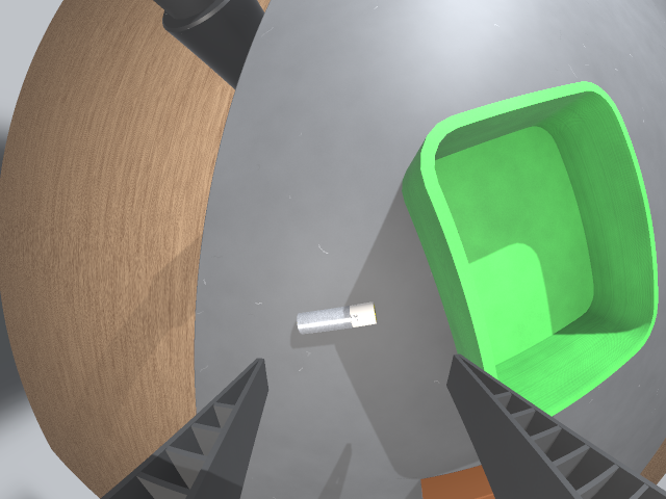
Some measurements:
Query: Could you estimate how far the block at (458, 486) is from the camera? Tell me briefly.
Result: The camera is 157 millimeters from the block at (458, 486).
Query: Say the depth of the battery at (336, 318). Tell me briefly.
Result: About 164 millimeters from the camera.
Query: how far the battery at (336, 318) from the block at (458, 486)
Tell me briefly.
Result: Estimated: 198 millimeters.
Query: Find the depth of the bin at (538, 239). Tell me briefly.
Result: Maybe 150 millimeters.
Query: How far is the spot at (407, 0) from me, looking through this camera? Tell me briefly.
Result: It's roughly 148 millimeters from the lens.
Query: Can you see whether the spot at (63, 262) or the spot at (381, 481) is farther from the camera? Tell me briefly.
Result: The spot at (63, 262), it's more distant.
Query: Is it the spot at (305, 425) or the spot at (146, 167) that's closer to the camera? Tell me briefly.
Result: The spot at (305, 425) is the nearer one.
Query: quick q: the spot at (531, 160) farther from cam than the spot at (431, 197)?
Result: Yes
